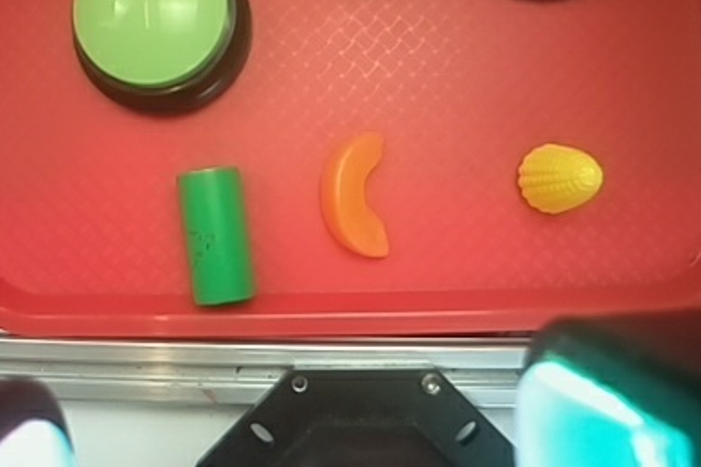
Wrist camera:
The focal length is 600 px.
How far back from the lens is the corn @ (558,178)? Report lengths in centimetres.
26.6 cm

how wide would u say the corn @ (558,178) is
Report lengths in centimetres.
3.8 cm

